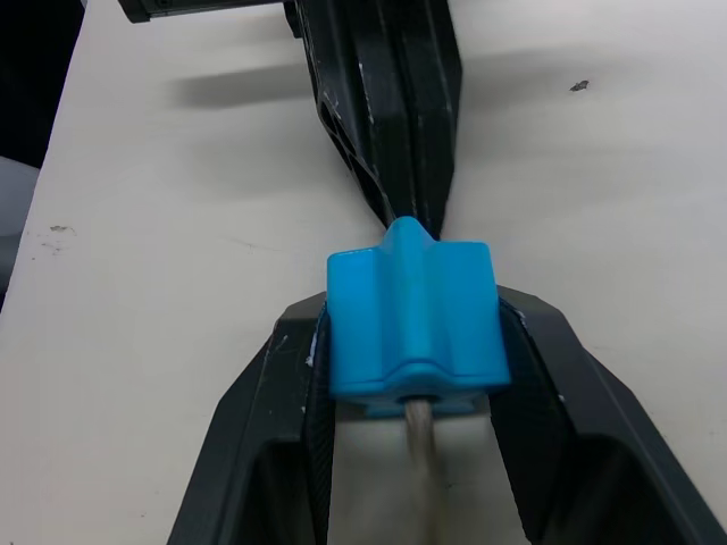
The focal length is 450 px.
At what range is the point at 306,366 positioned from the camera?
0.066 meters

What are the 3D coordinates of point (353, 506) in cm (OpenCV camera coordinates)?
(-0.2, 4.4, 8.2)

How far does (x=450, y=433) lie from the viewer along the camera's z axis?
8.6 cm

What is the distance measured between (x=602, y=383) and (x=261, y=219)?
0.089 m

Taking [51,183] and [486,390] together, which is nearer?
[486,390]

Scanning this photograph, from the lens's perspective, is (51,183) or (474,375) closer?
(474,375)

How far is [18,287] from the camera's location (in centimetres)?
11.7

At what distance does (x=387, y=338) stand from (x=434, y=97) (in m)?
0.055

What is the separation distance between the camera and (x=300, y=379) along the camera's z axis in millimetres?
64

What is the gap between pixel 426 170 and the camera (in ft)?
0.318

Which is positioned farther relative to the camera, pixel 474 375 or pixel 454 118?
pixel 454 118

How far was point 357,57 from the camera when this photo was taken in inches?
3.79

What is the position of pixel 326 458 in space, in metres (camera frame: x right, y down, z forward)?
(-0.006, 0.032, 0.075)

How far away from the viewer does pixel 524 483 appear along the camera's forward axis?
7.2cm

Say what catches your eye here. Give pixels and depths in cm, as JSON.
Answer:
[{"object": "light-blue block", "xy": [417, 319], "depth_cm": 7.3}]

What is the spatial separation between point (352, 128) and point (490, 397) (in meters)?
0.062

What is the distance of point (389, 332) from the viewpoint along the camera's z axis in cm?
7.6

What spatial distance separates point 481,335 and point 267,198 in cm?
7.3
